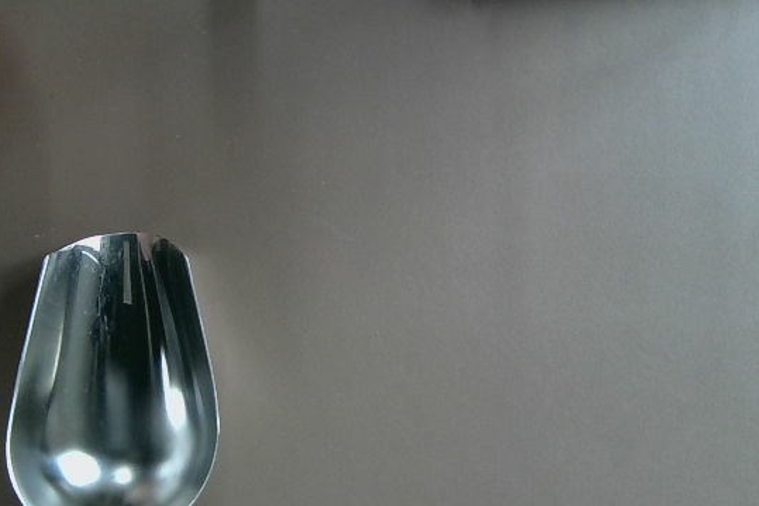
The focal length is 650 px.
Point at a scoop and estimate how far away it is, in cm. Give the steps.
Location: (116, 398)
Edge pixels: (11, 402), (217, 437)
Size in pixels = √((217 − 11)² + (437 − 402)²) = 209 px
Physical size ≈ 9.7 cm
Depth = focal length × physical size ÷ size in pixels = 650 × 9.7 ÷ 209 = 30.2 cm
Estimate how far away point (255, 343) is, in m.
0.345
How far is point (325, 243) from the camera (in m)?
0.346
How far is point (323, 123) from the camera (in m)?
0.345
